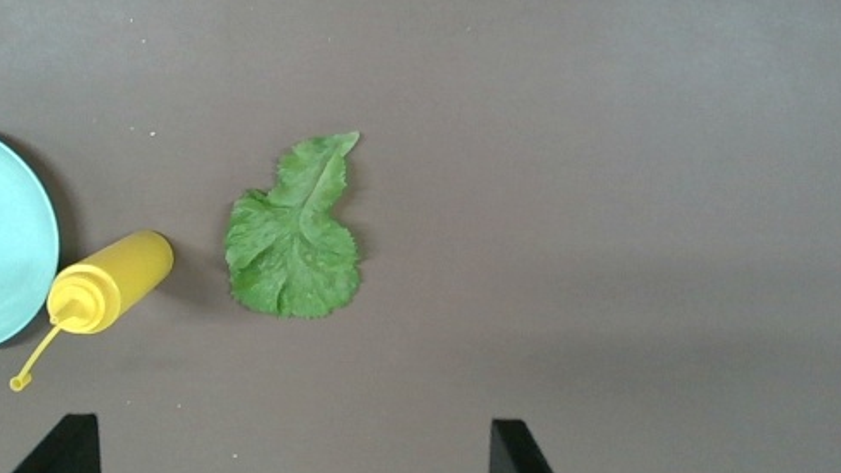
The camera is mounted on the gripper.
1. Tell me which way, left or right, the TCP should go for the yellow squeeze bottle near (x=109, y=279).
left
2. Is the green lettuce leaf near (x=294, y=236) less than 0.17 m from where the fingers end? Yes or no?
no
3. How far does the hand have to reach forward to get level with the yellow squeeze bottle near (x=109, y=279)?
274 mm
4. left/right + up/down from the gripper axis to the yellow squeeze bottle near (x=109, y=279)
left by 142 mm, then down by 30 mm
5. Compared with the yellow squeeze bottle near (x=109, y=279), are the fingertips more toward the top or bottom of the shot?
bottom
